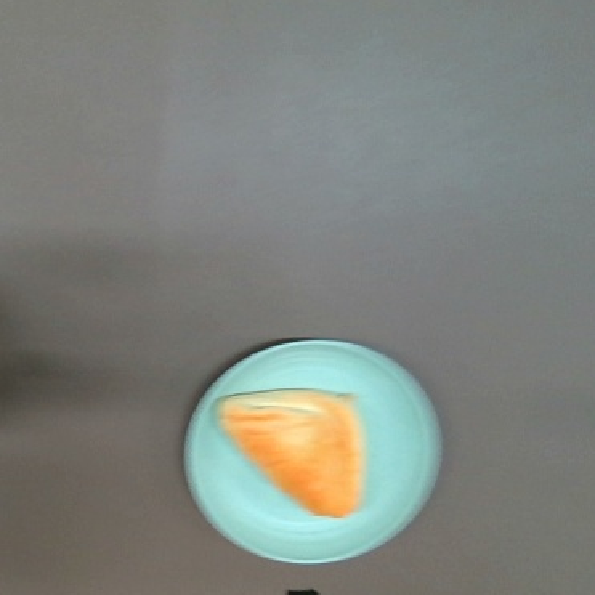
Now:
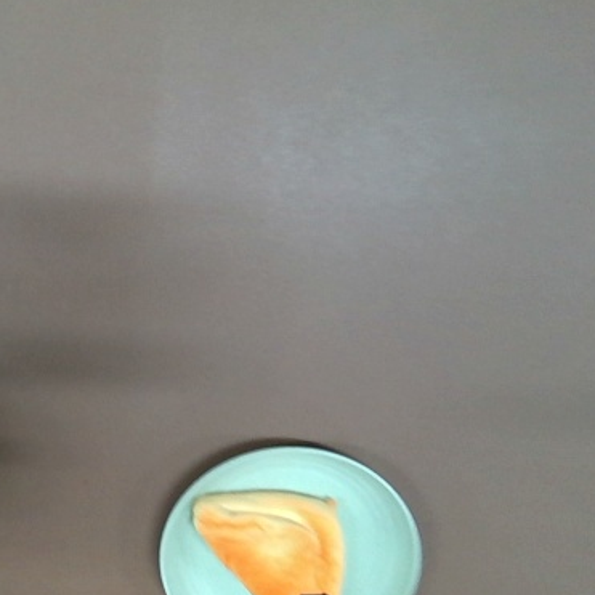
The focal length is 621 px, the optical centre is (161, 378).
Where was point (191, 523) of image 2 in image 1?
[215, 420]
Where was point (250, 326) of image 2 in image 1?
[264, 229]
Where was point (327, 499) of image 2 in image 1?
[348, 394]
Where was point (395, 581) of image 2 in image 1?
[412, 472]
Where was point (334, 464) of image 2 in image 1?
[354, 359]
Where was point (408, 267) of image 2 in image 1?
[408, 163]
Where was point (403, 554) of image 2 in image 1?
[419, 444]
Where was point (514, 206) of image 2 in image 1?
[505, 98]
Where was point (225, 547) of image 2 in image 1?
[248, 439]
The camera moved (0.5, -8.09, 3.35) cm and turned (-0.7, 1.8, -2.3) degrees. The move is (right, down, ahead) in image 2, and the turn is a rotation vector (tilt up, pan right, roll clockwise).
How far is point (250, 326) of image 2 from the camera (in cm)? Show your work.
Same point in image 1: (264, 229)
Lens distortion: small
Without the rotation = (264, 229) rotated by (0.7, -1.8, 2.3) degrees = (250, 226)
Disparity in y = 226 − 326 = -100 px
Pixels from centre = 226 − 378 = -152 px
Depth = (focal length × move down − pixels from centre × move ahead) ÷ disparity = (621 × (-8.09) − (-152) × 3.35) ÷ (-100) = (-5023.89 − (-509.2)) ÷ (-100) = -4514.69 ÷ (-100) = 45.1 cm
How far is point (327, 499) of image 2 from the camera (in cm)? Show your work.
Same point in image 1: (348, 394)
Lens distortion: small
Without the rotation = (348, 394) rotated by (0.7, -1.8, 2.3) degrees = (326, 393)
Disparity in y = 393 − 499 = -106 px
Pixels from centre = 393 − 378 = 15 px
Depth = (focal length × move down − pixels from centre × move ahead) ÷ disparity = (621 × (-8.09) − 15 × 3.35) ÷ (-106) = (-5023.89 − 50.25) ÷ (-106) = -5074.14 ÷ (-106) = 47.9 cm
